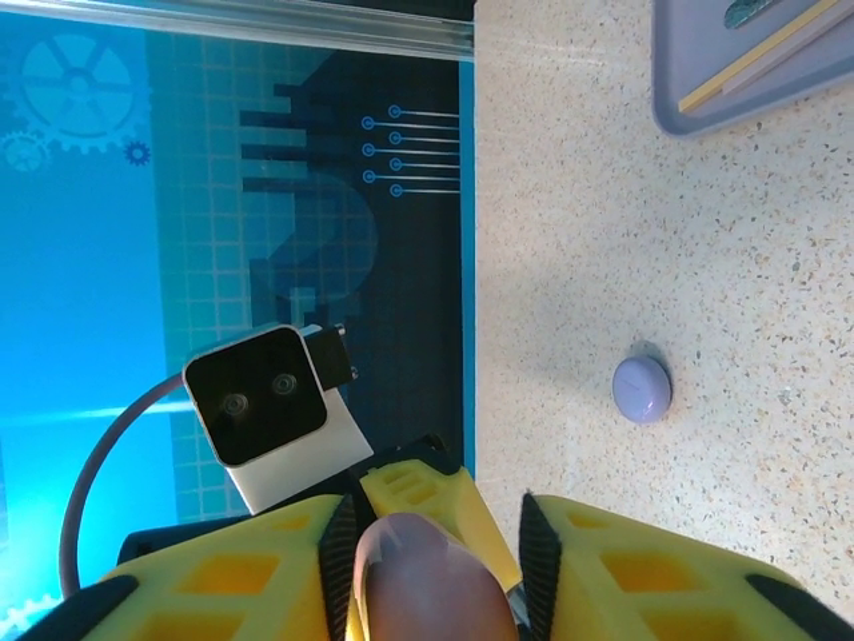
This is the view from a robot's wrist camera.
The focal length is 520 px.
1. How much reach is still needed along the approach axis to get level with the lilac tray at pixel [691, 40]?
approximately 31.1 cm
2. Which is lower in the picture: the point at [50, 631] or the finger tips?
the point at [50, 631]
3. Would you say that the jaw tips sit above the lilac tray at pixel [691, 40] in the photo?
no
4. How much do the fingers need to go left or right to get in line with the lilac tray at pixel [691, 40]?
16.6 cm right
